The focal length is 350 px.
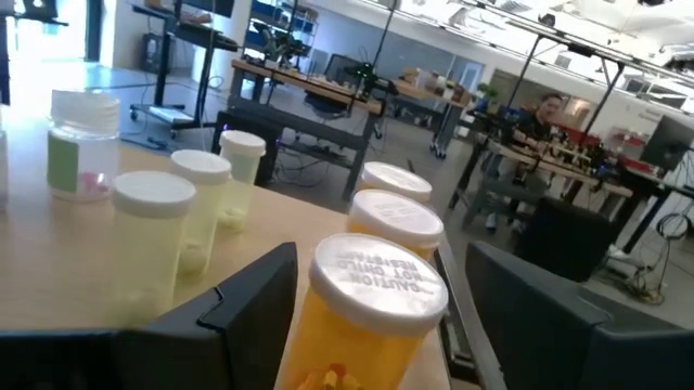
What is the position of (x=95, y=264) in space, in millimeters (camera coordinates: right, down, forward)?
(-122, 33, 165)

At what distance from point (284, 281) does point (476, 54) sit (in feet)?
16.051

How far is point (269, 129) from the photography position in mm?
2652

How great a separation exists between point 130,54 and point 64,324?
5.398 m

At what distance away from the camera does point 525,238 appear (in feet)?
10.092

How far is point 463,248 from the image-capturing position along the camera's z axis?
9.077ft

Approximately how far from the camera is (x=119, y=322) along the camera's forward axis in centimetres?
14.2

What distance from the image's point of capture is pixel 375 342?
0.304 ft

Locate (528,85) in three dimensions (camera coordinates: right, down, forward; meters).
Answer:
(2.107, -1.342, 4.226)

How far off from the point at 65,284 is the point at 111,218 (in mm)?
60

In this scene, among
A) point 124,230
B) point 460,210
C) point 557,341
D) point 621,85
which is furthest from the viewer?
point 621,85

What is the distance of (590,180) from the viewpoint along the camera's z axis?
10.480 feet

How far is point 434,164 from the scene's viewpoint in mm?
4262

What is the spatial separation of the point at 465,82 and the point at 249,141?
4.724 metres

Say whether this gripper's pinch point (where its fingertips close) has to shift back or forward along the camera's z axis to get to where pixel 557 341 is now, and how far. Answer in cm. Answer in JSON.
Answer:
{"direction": "back", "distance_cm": 4.3}

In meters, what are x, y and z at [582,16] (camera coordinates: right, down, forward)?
(2.364, -1.856, 3.601)

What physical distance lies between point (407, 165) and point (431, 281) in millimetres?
4096

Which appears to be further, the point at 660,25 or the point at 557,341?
the point at 660,25

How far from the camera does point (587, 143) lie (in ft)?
11.313

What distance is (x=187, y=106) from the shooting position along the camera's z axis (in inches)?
137.13

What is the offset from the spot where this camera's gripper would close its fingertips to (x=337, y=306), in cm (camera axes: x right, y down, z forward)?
(-1.5, 1.0, -1.8)

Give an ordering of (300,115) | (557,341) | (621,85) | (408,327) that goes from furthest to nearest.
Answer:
(621,85)
(300,115)
(408,327)
(557,341)

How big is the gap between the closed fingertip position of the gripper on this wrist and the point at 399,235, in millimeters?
44

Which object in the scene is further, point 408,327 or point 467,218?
point 467,218

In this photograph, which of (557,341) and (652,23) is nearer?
(557,341)

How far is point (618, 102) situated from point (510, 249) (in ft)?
8.100

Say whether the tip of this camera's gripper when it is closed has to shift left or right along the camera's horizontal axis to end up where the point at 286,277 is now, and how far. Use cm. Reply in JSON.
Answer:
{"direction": "left", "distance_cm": 2.8}
